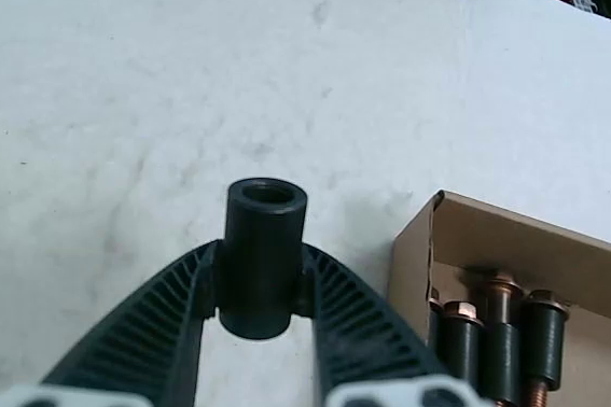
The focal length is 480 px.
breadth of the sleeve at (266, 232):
0.9 inches
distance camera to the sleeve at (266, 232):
4.4 inches
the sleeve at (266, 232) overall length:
1.7 inches
